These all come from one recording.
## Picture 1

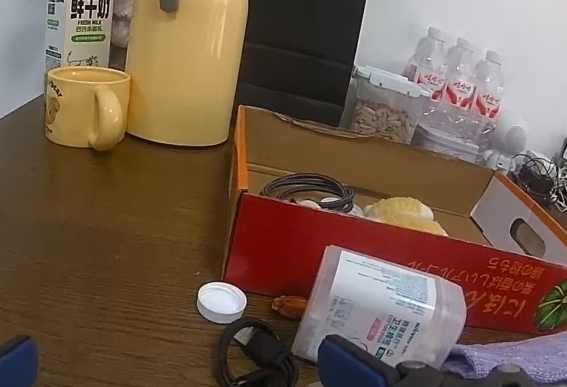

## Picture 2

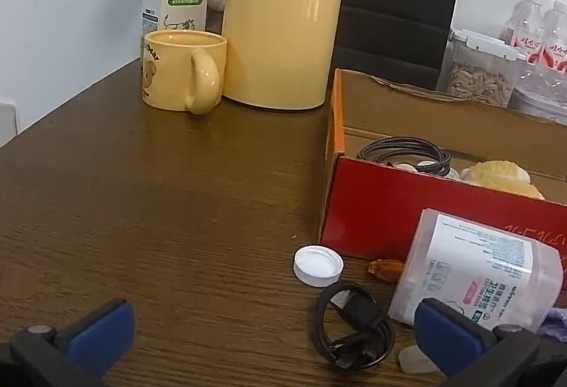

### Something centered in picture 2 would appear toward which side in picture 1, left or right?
left

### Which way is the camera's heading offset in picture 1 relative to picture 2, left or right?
right

